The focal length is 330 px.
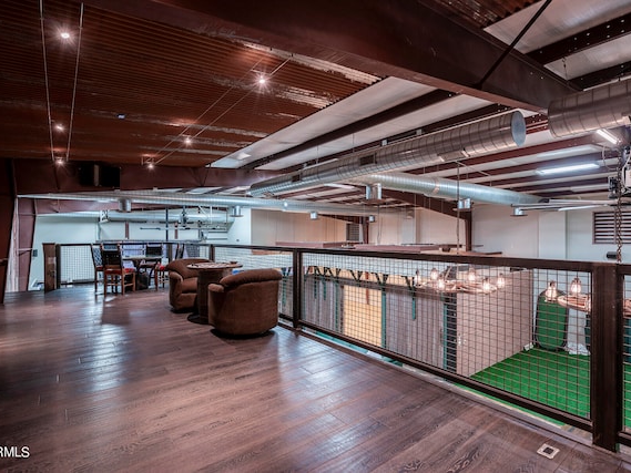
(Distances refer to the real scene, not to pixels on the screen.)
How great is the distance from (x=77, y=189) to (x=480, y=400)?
7.10m

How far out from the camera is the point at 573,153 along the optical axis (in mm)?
5857

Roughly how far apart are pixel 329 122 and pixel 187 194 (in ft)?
16.6

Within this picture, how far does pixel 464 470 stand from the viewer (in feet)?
5.52

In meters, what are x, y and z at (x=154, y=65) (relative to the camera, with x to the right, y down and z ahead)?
(-1.33, -1.41, 2.73)

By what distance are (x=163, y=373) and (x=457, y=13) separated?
3.55 meters

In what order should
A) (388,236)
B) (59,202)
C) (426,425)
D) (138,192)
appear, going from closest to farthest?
(426,425) < (138,192) < (59,202) < (388,236)

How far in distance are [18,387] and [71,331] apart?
64.6 inches

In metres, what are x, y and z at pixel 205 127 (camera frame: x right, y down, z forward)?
(-1.40, -1.39, 4.23)

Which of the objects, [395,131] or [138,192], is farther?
[138,192]

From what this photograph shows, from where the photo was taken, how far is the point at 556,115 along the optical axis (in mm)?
2884

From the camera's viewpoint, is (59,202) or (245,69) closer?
(245,69)

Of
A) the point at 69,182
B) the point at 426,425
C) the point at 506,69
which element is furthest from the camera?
the point at 69,182

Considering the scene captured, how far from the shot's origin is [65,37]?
90.0 inches

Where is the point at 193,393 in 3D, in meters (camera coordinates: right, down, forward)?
(-0.89, 1.15, 2.43)

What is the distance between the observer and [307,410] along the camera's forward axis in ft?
7.25

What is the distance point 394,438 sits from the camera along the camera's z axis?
1925 mm

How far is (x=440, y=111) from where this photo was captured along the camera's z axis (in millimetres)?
4136

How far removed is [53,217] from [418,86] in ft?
47.9

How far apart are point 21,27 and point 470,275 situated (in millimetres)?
5929

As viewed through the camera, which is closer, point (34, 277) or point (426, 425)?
point (426, 425)

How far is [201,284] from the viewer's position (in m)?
4.55

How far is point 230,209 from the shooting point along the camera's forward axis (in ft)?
39.4
